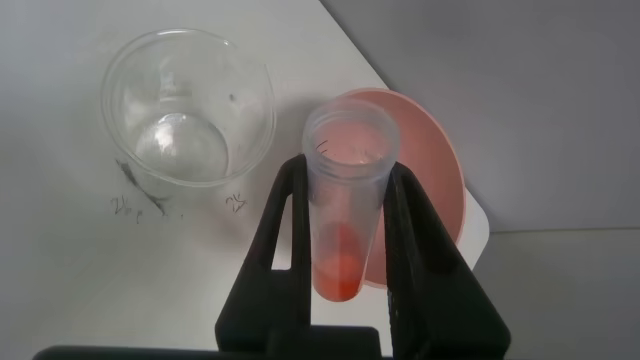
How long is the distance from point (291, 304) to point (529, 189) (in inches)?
13.43

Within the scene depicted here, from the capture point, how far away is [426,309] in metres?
0.071

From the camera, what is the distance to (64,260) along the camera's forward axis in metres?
0.205

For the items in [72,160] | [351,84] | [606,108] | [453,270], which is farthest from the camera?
[351,84]

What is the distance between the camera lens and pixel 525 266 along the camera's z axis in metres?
0.387

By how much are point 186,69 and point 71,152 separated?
10.7 centimetres

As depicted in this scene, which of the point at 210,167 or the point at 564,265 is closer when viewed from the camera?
the point at 210,167

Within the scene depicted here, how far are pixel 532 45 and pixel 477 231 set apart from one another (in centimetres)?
21.3

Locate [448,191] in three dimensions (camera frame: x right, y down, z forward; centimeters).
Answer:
(11.3, 0.7, 27.9)

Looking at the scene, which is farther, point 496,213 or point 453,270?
point 496,213

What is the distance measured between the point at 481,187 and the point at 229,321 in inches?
14.37

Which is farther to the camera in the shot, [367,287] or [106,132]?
[367,287]

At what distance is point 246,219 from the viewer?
26.0 cm

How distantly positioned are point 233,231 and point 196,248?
0.030 meters

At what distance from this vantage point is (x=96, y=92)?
0.229 m

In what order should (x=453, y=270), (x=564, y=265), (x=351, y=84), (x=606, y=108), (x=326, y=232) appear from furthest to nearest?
1. (x=564, y=265)
2. (x=351, y=84)
3. (x=606, y=108)
4. (x=326, y=232)
5. (x=453, y=270)

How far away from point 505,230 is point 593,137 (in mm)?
163

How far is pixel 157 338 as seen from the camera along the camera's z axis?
22.0 centimetres

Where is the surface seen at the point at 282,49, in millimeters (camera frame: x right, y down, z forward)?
(-33, -125, 303)

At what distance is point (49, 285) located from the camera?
0.200m

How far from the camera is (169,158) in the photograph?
0.240 metres

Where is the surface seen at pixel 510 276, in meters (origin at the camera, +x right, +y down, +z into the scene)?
(0.240, 0.116, 0.401)

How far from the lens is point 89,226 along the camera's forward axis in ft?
0.701
